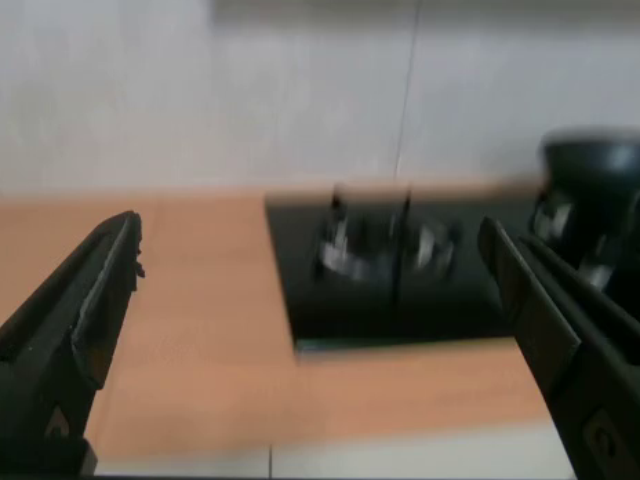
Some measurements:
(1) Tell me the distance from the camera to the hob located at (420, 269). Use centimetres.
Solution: 64.2
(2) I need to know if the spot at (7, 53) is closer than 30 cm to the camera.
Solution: No.
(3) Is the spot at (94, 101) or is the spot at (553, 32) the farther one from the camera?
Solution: spot at (553, 32)
